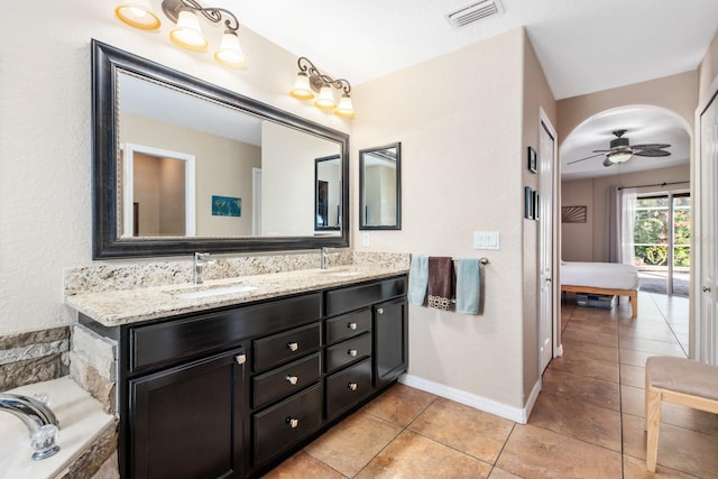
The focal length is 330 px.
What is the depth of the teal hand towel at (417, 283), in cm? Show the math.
Endpoints: (419, 254), (417, 305)
Actual size ≈ 38.2 cm
Size in the image = √((419 - 417)² + (305 - 254)²) = 51 px
Distance from the camera = focal length · actual size / size in the image = 330 · 38.2 / 51 = 247.2 cm
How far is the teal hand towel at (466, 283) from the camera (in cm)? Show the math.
Endpoints: (468, 258), (469, 314)
Actual size ≈ 38.0 cm
Size in the image = √((469 - 468)² + (314 - 258)²) = 56 px
Distance from the camera = focal length · actual size / size in the image = 330 · 38.0 / 56 = 223.9 cm
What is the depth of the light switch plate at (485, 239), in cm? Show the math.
Endpoints: (473, 240), (500, 240)
Actual size ≈ 18.0 cm
Size in the image = 500 - 473 = 27 px
Distance from the camera = focal length · actual size / size in the image = 330 · 18.0 / 27 = 220.0 cm
